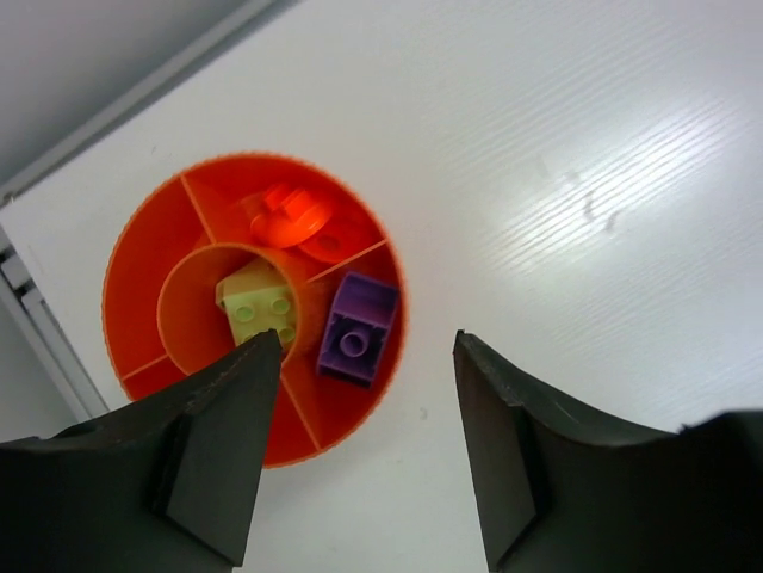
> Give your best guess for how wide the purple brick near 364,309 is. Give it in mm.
I'd say 30 millimeters.
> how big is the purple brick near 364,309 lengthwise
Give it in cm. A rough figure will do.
Estimated 5 centimeters.
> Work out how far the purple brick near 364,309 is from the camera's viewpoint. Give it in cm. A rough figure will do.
Depth: 23 centimeters.
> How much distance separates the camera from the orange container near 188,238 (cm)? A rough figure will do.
Maybe 27 centimeters.
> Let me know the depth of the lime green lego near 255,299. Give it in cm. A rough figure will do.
I'd say 21 centimeters.
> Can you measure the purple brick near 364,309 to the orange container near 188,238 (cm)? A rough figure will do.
approx 11 centimeters
